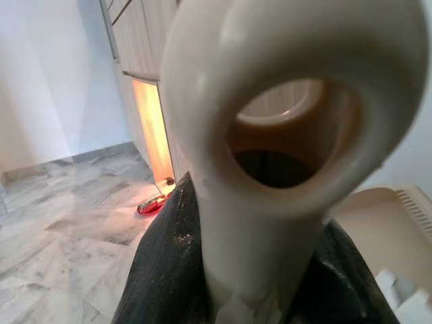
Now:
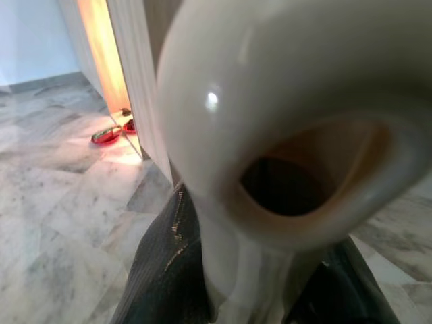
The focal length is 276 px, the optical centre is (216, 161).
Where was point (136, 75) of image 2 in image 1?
[181, 156]
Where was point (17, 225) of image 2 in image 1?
[63, 300]
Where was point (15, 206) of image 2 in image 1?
[63, 278]
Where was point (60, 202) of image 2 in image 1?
[104, 277]
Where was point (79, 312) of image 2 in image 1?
out of view
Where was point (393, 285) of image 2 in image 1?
out of view
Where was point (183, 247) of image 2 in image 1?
on the gripper
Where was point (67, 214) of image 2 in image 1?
[109, 290]
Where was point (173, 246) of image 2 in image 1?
on the gripper
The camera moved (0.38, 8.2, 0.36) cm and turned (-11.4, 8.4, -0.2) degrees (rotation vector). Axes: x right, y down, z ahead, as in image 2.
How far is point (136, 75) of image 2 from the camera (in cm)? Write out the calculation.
In image 1: (181, 156)
Lens distortion: small
Without the rotation = (181, 156) rotated by (11.4, -8.4, 0.2) degrees = (137, 99)
Parallax in y = 99 - 75 = 24 px
Pixels from centre = 99 - 161 = -62 px
Depth = (focal length * move down - pixels from centre * move ahead) / parallax = (276 * 8.2 - (-62) * 0.36) / 24 = (2263.2 - (-22.32)) / 24 = 2285.52 / 24 = 95.2 cm
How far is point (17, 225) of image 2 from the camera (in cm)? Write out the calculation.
In image 1: (63, 300)
Lens distortion: small
Without the rotation = (63, 300) rotated by (11.4, -8.4, 0.2) degrees = (20, 246)
Parallax in y = 246 - 225 = 21 px
Pixels from centre = 246 - 161 = 85 px
Depth = (focal length * move down - pixels from centre * move ahead) / parallax = (276 * 8.2 - 85 * 0.36) / 21 = (2263.2 - 30.6) / 21 = 2232.6 / 21 = 106.3 cm
